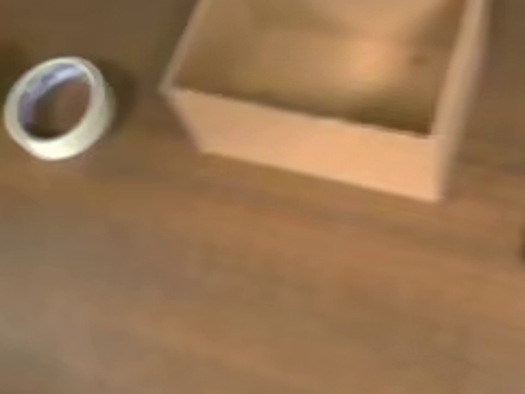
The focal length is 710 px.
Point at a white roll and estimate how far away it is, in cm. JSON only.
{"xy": [55, 72], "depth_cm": 65.2}
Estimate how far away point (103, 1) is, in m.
0.690
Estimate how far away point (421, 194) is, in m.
0.508
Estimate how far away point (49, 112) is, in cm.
65.2
